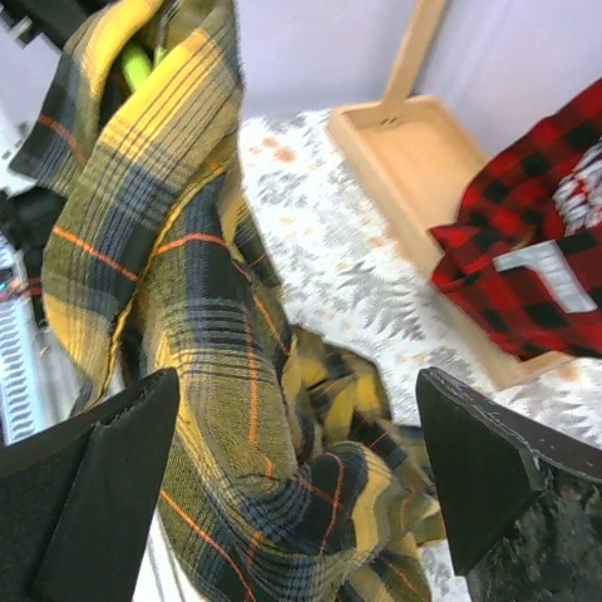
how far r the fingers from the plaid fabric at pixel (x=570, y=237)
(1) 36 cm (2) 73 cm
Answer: 1
